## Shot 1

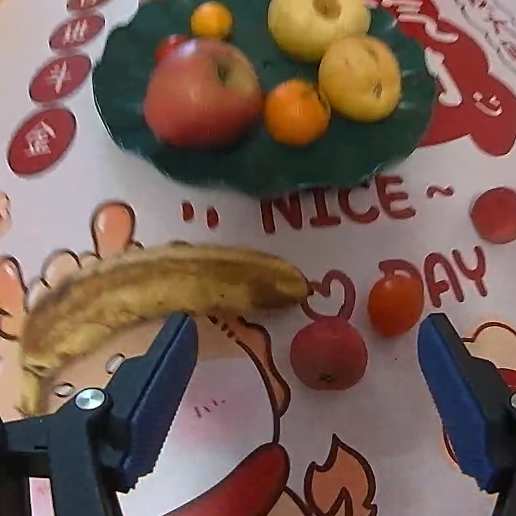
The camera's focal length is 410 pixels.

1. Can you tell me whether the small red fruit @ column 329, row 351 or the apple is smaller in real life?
small red fruit
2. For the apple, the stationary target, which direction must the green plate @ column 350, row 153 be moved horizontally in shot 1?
left
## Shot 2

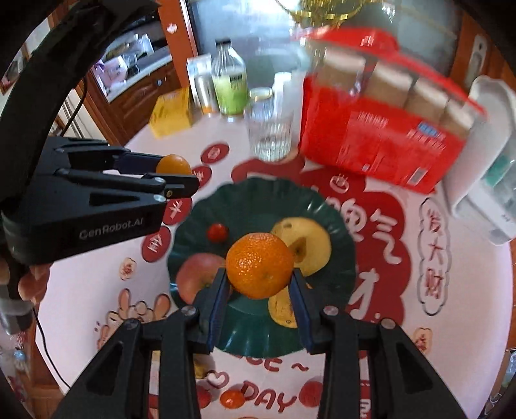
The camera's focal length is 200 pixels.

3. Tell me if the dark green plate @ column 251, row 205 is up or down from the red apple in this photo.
up
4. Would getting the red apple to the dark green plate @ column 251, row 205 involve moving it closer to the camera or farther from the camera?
farther
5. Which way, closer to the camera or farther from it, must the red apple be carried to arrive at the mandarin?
closer
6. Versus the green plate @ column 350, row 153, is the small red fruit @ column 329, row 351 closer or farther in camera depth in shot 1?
closer
